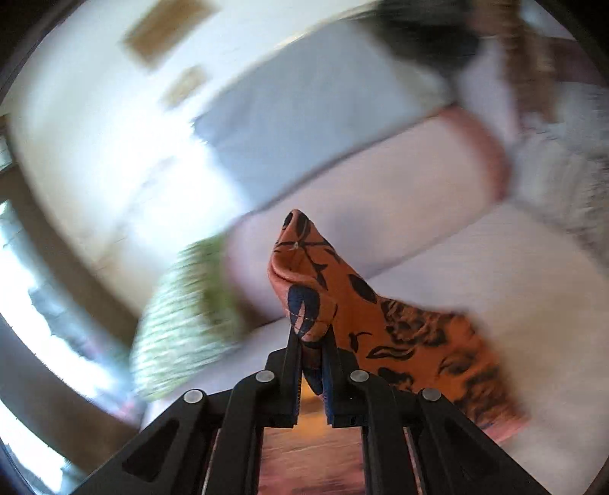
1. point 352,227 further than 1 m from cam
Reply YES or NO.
NO
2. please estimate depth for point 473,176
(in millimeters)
Approximately 372 mm.
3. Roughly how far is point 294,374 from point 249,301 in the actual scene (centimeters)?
~59.0 cm
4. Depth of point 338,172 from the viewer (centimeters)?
51.6 cm.
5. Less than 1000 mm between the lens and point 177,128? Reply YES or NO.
YES
